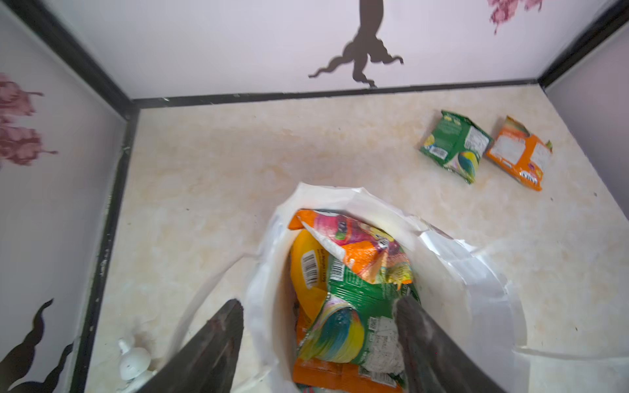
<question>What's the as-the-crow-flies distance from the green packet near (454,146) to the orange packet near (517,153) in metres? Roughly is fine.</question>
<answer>0.15</answer>
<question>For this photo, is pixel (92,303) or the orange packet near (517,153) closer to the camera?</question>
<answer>pixel (92,303)</answer>
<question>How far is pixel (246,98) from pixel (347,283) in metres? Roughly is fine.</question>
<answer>0.50</answer>
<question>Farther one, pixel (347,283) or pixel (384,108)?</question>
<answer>pixel (384,108)</answer>
